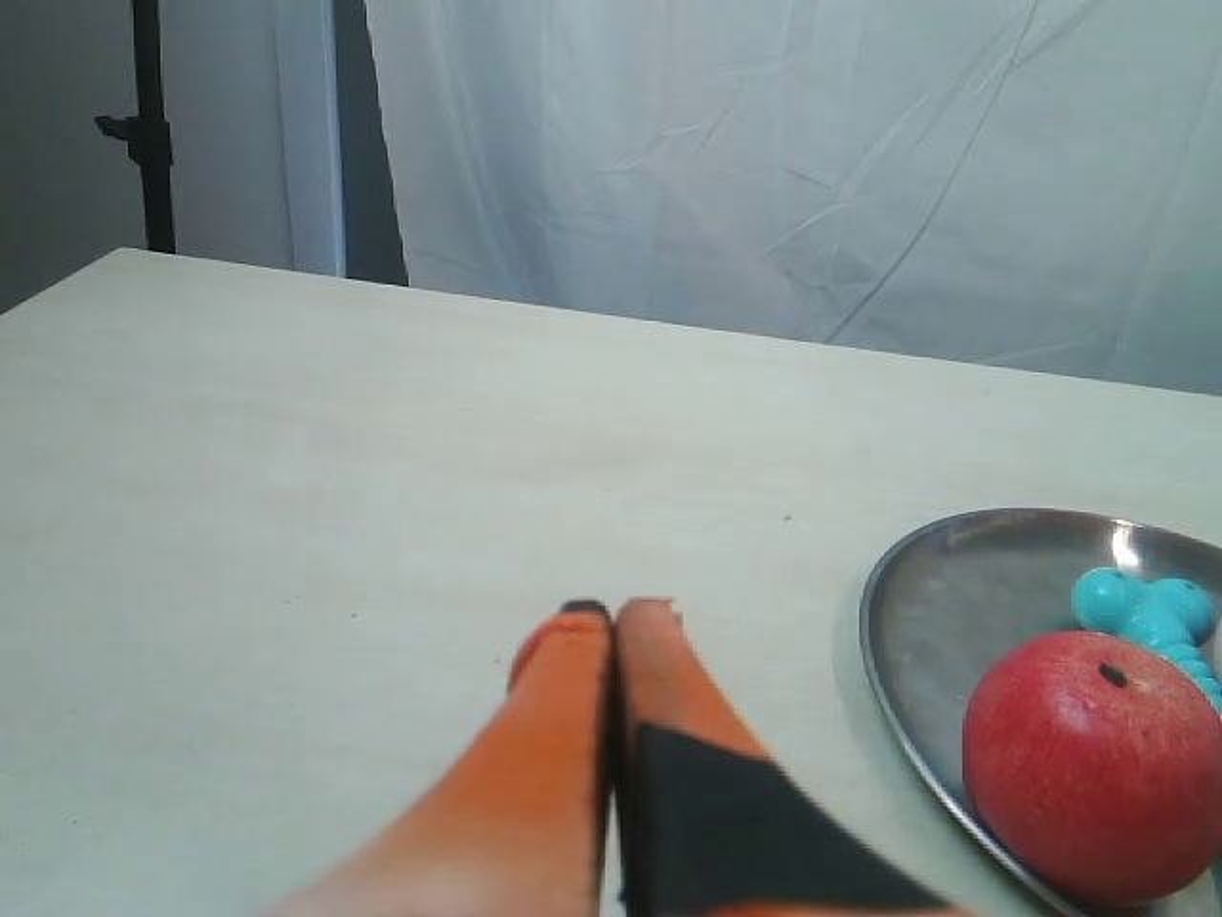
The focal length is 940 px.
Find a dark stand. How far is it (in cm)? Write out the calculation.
Pixel: (151, 134)
Opposite edges: (101, 131), (169, 125)
Span in pixels = √((169 − 101)² + (131 − 125)²) = 68 px
Real span ≈ 5.5 cm
Distance = focal length × real span / span in pixels = 940 × 5.5 / 68 = 76.0 cm
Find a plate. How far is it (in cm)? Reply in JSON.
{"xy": [936, 612], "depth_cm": 42.4}
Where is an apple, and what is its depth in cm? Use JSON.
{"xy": [1093, 767], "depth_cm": 28.0}
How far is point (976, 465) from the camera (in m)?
0.55
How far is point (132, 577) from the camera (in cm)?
39.5
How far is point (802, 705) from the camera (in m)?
0.37
